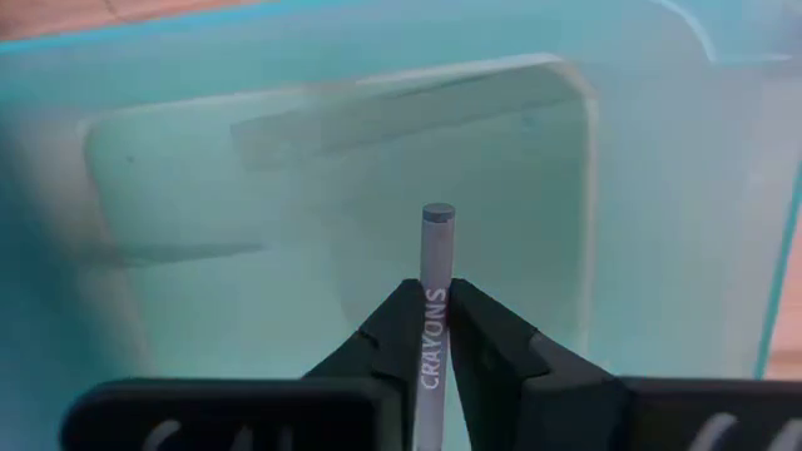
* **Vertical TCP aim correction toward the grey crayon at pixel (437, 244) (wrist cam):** Up
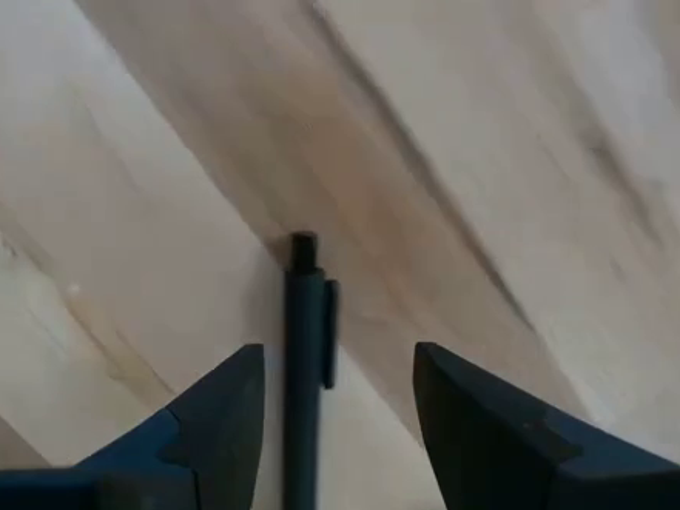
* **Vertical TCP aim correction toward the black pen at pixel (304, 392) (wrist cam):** Down
